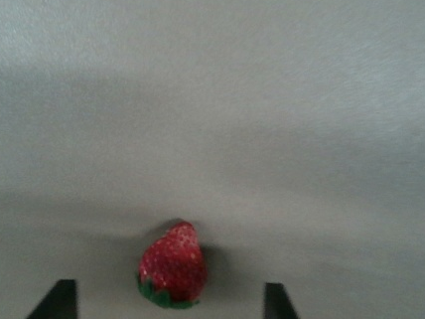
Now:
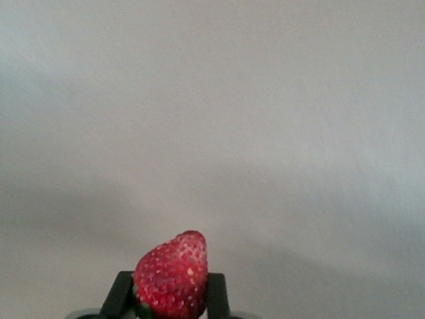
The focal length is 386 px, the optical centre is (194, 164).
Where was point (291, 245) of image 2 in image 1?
[225, 26]
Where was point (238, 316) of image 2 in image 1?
on the gripper
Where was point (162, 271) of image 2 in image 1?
moved
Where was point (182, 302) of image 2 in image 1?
moved
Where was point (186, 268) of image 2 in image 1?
moved
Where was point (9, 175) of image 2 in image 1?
out of view
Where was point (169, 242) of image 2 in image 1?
moved
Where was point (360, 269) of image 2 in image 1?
[342, 52]
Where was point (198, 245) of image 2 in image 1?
moved
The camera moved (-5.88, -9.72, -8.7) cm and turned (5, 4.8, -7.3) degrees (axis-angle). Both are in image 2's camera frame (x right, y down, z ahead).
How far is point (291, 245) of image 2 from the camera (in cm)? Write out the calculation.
Same point in image 1: (225, 26)
Lens distortion: small
With the camera's turn undone = (225, 26) rotated by (-5, -4.8, 7.3) degrees = (207, 66)
Parallax in y = 66 - 245 = -179 px
Pixels from centre = 66 - 164 = -98 px
Depth = (focal length · move down - pixels from centre · move ahead) / parallax = (386 · (-9.72) - (-98) · (-8.7)) / (-179) = (-3751.92 - 852.6) / (-179) = -4604.52 / (-179) = 25.7 cm
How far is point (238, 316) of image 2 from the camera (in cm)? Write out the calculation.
Same point in image 1: it moves with the camera, so can't triangulate
Depth by eye ≈ 12.2 cm
